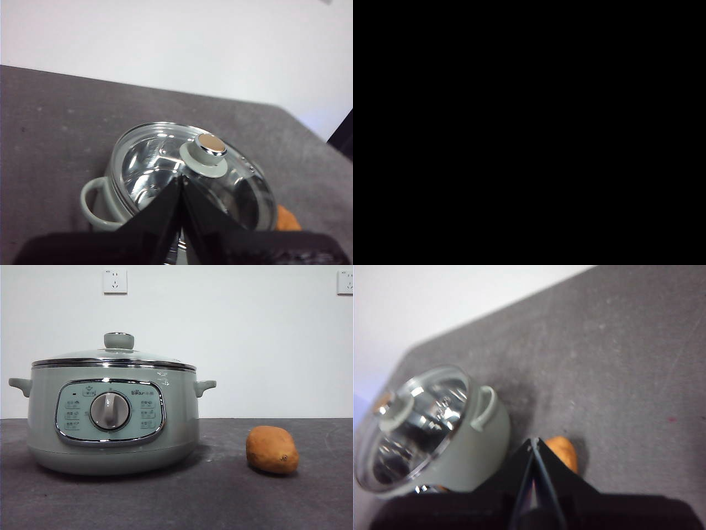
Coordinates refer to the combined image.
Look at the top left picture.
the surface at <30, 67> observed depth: 27.4 in
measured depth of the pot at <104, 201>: 11.8 in
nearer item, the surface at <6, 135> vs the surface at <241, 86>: The surface at <6, 135>
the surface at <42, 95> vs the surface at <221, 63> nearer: The surface at <42, 95>
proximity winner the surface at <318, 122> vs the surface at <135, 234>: The surface at <135, 234>
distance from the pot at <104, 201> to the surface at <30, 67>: 22.6 in
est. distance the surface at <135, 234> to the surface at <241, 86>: 41.6 in
